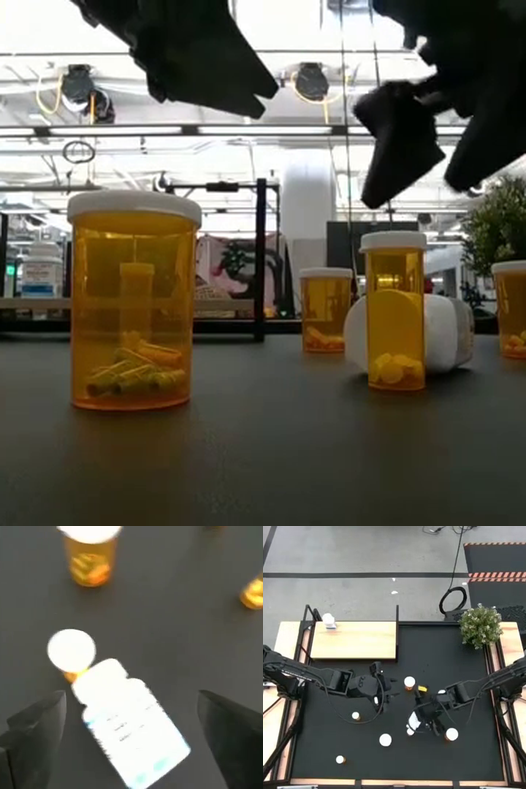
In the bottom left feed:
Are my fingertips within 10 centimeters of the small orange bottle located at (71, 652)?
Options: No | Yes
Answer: Yes
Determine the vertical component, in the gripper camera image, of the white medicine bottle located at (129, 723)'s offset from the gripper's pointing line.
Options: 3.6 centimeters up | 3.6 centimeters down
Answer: 3.6 centimeters down
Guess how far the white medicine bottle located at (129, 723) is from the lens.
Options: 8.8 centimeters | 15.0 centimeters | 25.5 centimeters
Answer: 15.0 centimeters
